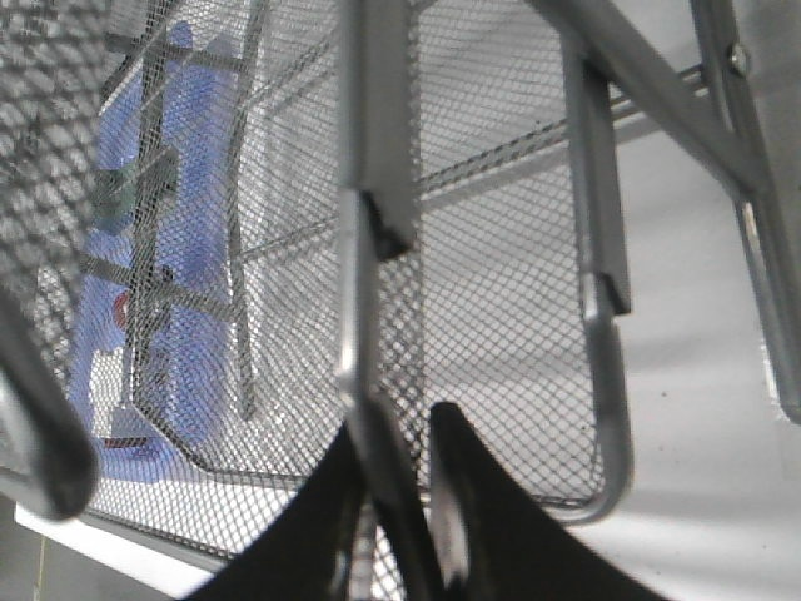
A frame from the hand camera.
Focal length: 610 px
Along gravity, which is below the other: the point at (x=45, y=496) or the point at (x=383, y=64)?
The point at (x=383, y=64)
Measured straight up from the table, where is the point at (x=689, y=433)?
Approximately 0.0 centimeters
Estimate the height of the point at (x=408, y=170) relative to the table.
Approximately 12.9 centimeters
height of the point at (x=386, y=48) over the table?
Approximately 13.3 centimeters
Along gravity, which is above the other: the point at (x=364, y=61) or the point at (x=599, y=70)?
The point at (x=364, y=61)
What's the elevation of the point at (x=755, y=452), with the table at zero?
Approximately 0.0 centimeters
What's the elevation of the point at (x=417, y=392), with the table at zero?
Approximately 12.0 centimeters
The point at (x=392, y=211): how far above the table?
Approximately 13.3 centimeters
